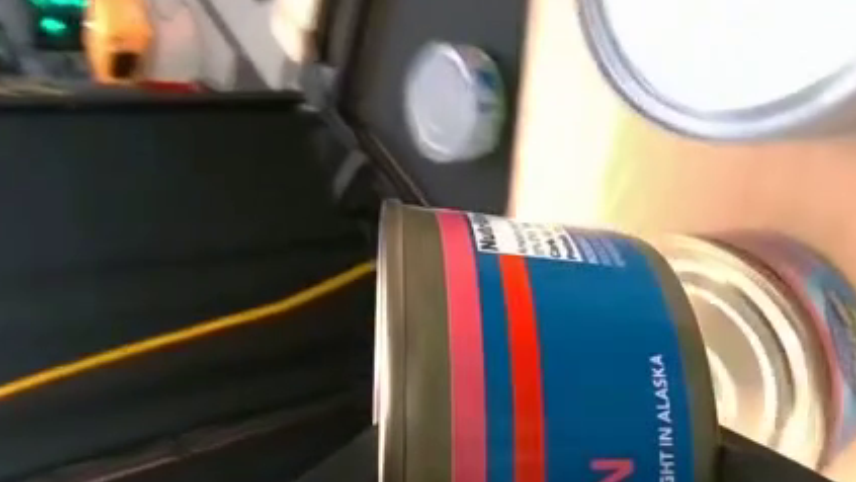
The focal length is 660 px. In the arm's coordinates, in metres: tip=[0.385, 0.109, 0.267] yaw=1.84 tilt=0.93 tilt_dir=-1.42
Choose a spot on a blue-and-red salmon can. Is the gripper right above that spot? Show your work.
Blue-and-red salmon can: at (545, 450)
Spot straight below the gripper: (820, 357)
Gap right in the image: about 0.021 m (measured in the arm's xy plane; from this camera angle, the point appears left of the landing spot)
Gap up in the image: about 0.013 m (measured in the arm's xy plane; from this camera angle, the point appears below the landing spot)
Image right, in the arm's axes = (cos(yaw), sin(yaw)) = (cos(1.84), sin(1.84)) = (-0.266, 0.964)
Image up, in the arm's axes = (-sin(yaw), cos(yaw)) = (-0.964, -0.266)
Move = gap right * image right + gap up * image up = 0.021 * (-0.266, 0.964) + 0.013 * (-0.964, -0.266) = (-0.018, 0.017) m
Goal = tip + move = (0.385, 0.109) + (-0.018, 0.017) = (0.367, 0.126) m
Length of the move = sqrt((-0.018)^2 + 0.017^2) = 0.025 m
Lined up (within 0.02 m)? 0.025 >= 0.02, so no
